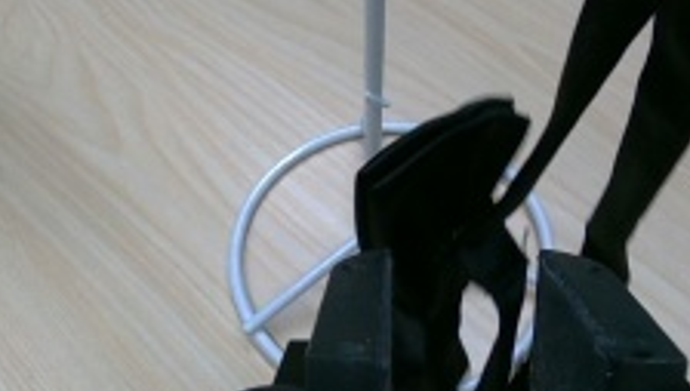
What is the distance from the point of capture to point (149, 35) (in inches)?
14.29

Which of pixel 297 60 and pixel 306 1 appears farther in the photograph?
pixel 306 1

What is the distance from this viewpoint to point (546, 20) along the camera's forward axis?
0.362 meters

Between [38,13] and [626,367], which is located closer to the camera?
[626,367]

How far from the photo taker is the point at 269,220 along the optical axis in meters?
0.294

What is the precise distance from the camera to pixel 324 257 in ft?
0.928

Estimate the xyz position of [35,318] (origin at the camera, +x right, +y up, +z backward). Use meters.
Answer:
(-0.122, -0.049, -0.272)

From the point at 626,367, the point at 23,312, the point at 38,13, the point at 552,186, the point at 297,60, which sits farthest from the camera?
the point at 38,13

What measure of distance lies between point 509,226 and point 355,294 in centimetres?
21.1

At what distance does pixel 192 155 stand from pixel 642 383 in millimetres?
269

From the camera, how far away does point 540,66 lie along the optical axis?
1.125 feet

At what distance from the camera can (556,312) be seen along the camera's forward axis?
0.091 meters

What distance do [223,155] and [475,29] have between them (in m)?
0.149

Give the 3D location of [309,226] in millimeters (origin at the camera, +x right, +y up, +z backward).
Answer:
(-15, -14, -292)

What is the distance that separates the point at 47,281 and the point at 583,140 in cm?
24.5

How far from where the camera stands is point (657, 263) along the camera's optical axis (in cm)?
27.5

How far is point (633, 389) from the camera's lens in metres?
0.070
